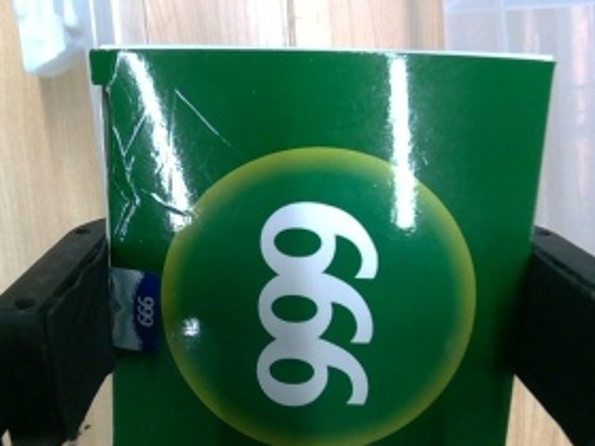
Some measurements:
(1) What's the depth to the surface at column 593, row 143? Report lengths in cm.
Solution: 28.6 cm.
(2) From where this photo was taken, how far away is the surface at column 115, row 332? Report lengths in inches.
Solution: 3.2 in.
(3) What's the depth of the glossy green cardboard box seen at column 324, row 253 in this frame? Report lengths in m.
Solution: 0.078 m.
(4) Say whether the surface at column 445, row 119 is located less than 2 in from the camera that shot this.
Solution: No.
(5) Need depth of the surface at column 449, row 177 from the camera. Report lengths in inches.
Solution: 3.1 in.
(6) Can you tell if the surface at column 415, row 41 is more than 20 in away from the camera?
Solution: No.
